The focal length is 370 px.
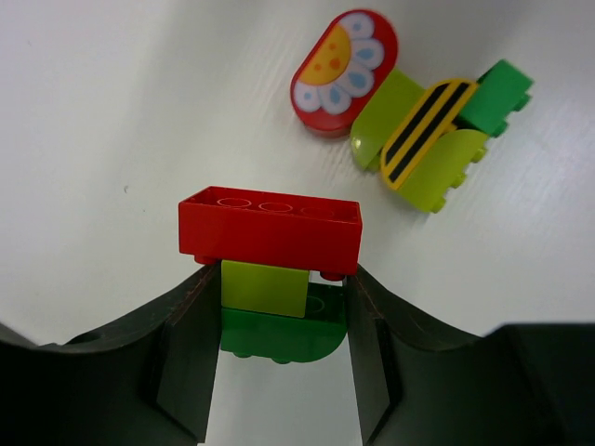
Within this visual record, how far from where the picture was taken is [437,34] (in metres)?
0.201

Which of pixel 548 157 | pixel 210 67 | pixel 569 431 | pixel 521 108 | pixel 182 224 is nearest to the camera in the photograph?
pixel 569 431

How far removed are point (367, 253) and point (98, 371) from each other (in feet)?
0.612

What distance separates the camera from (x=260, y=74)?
217 mm

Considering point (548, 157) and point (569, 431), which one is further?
point (548, 157)

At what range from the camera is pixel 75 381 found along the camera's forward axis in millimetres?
39

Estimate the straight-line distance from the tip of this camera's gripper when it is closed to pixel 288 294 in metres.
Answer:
0.019

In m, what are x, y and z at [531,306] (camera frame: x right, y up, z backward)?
(0.132, -0.048, -0.208)

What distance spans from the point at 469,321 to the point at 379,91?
0.141 metres

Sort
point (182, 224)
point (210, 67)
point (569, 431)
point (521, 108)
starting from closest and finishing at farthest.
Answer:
point (569, 431), point (182, 224), point (521, 108), point (210, 67)

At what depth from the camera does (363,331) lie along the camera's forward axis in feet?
0.250

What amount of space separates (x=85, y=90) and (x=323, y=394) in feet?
0.813

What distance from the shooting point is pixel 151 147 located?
0.231 metres

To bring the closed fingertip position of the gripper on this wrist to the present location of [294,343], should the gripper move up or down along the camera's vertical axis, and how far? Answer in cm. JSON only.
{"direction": "down", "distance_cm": 2.7}

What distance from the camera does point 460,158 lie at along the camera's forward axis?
0.178m

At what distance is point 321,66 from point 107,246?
7.03 inches

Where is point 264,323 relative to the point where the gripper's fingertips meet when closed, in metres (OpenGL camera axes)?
(-0.007, -0.019, 0.013)

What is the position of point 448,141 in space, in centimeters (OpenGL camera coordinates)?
(7.2, 4.0, -17.7)

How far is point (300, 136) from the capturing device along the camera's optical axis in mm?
217

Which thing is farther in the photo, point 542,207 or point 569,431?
point 542,207

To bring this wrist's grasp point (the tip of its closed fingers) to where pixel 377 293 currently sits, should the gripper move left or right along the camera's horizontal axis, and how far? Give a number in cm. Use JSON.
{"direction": "right", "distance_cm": 2.9}

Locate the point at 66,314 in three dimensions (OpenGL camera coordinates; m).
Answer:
(-0.163, -0.063, -0.251)

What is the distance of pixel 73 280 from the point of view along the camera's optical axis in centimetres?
24.8

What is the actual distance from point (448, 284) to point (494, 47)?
0.135 m

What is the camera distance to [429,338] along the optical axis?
0.109 ft
